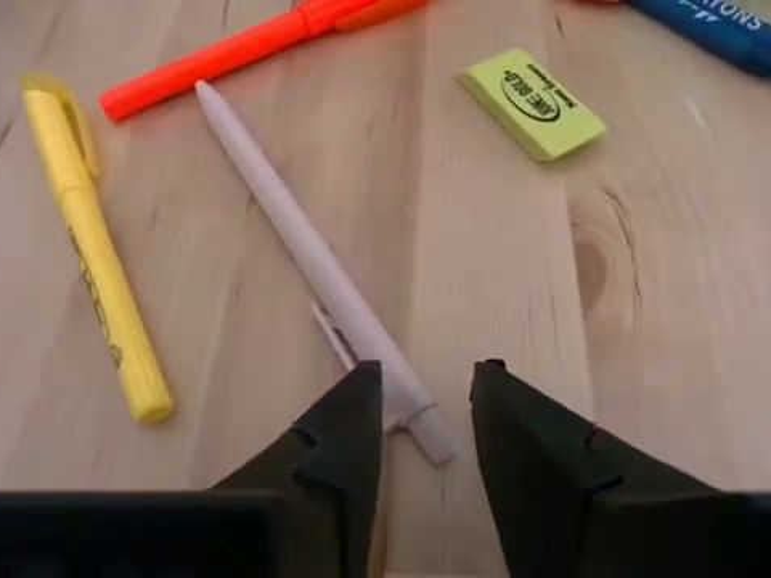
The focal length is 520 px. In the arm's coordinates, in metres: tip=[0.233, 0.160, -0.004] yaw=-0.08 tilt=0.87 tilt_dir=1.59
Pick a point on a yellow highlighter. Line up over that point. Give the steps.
Yellow highlighter: pixel (95, 248)
Where the gripper would land: (438, 398)
Offset right in the picture ≈ -0.091 m
Offset up in the picture ≈ 0.043 m
Picture right, in the arm's axes = (cos(yaw), sin(yaw)) = (cos(-0.08), sin(-0.08)) = (0.997, -0.080)
Picture up, in the arm's axes = (-sin(yaw), cos(yaw)) = (0.080, 0.997)
Move = offset right × picture right + offset up × picture up = -0.091 × (0.997, -0.080) + 0.043 × (0.080, 0.997) = (-0.087, 0.050) m
Goal = tip + move = (0.233, 0.160) + (-0.087, 0.050) = (0.146, 0.210) m
Length of the move = √((-0.087)² + 0.050²) = 0.100 m
Lined up to begin with (within 0.02 m)? 0.100 ≥ 0.02, so no
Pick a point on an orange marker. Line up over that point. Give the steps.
Orange marker: pixel (261, 50)
Where the gripper would land: (438, 398)
Offset right in the picture ≈ -0.055 m
Offset up in the picture ≈ 0.123 m
Picture right, in the arm's axes = (cos(yaw), sin(yaw)) = (cos(-0.08), sin(-0.08)) = (0.997, -0.080)
Picture up, in the arm's axes = (-sin(yaw), cos(yaw)) = (0.080, 0.997)
Move = offset right × picture right + offset up × picture up = -0.055 × (0.997, -0.080) + 0.123 × (0.080, 0.997) = (-0.045, 0.127) m
Goal = tip + move = (0.233, 0.160) + (-0.045, 0.127) = (0.188, 0.287) m
Length of the move = √((-0.045)² + 0.127²) = 0.135 m
Lined up to begin with (within 0.02 m)? 0.135 ≥ 0.02, so no
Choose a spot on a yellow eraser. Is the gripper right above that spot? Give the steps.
Yellow eraser: pixel (532, 103)
Where the gripper would land: (438, 398)
Offset right in the picture ≈ 0.032 m
Offset up in the picture ≈ 0.088 m
Picture right, in the arm's axes = (cos(yaw), sin(yaw)) = (cos(-0.08), sin(-0.08)) = (0.997, -0.080)
Picture up, in the arm's axes = (-sin(yaw), cos(yaw)) = (0.080, 0.997)
Move = offset right × picture right + offset up × picture up = 0.032 × (0.997, -0.080) + 0.088 × (0.080, 0.997) = (0.039, 0.085) m
Goal = tip + move = (0.233, 0.160) + (0.039, 0.085) = (0.272, 0.245) m
Length of the move = √(0.039² + 0.085²) = 0.094 m
Lined up (within 0.02 m)? 0.094 ≥ 0.02, so no
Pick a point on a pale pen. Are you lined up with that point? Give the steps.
Pale pen: pixel (318, 273)
Where the gripper would land: (438, 398)
Offset right in the picture ≈ -0.029 m
Offset up in the picture ≈ 0.033 m
Picture right, in the arm's axes = (cos(yaw), sin(yaw)) = (cos(-0.08), sin(-0.08)) = (0.997, -0.080)
Picture up, in the arm's axes = (-sin(yaw), cos(yaw)) = (0.080, 0.997)
Move = offset right × picture right + offset up × picture up = -0.029 × (0.997, -0.080) + 0.033 × (0.080, 0.997) = (-0.026, 0.035) m
Goal = tip + move = (0.233, 0.160) + (-0.026, 0.035) = (0.207, 0.195) m
Length of the move = √((-0.026)² + 0.035²) = 0.044 m
Lined up (within 0.02 m)? 0.044 ≥ 0.02, so no
